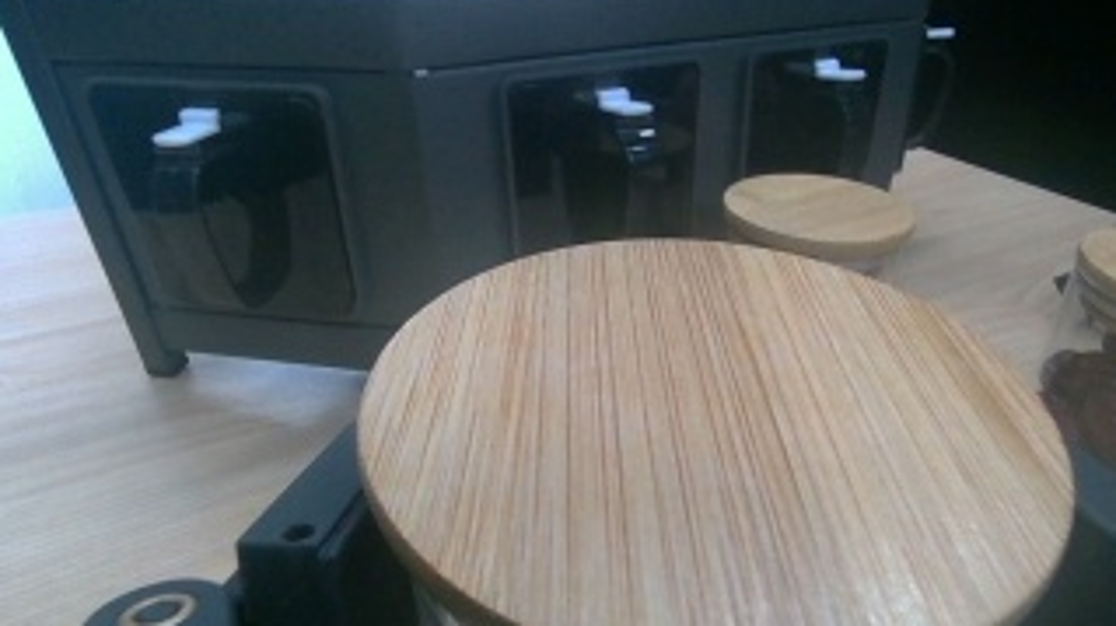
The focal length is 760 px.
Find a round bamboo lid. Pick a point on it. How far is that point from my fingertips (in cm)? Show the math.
Where the fingertips would meet: pixel (687, 452), depth ≈ 11.4 cm
Round bamboo lid: pixel (718, 473), depth ≈ 5.7 cm
Forward = object depth - fingertip depth = 5.7 - 11.4 = -5.7 cm
Right of the fingertips ≈ -0.2 cm
Down from the fingertips ≈ -0.2 cm
Total distance = sqrt(forward^2 + right^2 + down^2) = sqrt((-5.7)^2 + (-0.2)^2 + (-0.2)^2) = 5.7 cm
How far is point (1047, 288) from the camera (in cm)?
42.2
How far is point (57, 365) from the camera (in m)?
0.32
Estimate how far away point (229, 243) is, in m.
0.25
